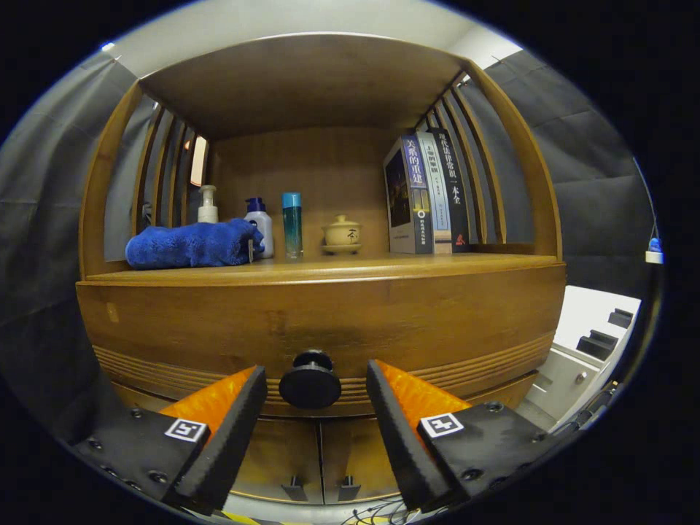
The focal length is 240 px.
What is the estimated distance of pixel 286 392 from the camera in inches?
4.87

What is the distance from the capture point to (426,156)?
37.5cm

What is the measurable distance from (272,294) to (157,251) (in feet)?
0.629

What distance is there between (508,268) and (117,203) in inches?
50.35

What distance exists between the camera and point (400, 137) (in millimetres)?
382

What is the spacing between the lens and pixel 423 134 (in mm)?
374

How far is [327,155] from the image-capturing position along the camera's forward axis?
53.7 cm

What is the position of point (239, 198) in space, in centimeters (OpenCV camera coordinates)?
(-26.3, -18.3, 51.9)

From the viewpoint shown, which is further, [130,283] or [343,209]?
[343,209]

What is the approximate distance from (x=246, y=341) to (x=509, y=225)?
40.7 cm

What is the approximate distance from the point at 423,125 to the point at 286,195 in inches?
16.22

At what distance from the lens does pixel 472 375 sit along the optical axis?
0.622ft

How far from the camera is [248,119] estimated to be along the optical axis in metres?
0.434

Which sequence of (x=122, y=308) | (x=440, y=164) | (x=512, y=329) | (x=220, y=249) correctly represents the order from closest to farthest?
(x=122, y=308) → (x=512, y=329) → (x=220, y=249) → (x=440, y=164)

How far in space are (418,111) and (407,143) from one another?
7.57 inches

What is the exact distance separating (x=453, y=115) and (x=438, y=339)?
1.527 feet

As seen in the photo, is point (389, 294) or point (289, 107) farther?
point (289, 107)

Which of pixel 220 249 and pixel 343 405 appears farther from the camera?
pixel 220 249

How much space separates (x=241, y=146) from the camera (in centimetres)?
50.8

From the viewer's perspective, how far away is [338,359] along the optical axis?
17.8cm

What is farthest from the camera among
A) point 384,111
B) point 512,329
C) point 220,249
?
point 384,111

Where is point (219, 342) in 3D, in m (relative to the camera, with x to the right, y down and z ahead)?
(-0.106, 0.076, 0.166)

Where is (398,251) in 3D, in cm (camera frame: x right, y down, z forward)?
(10.2, -2.6, 49.1)
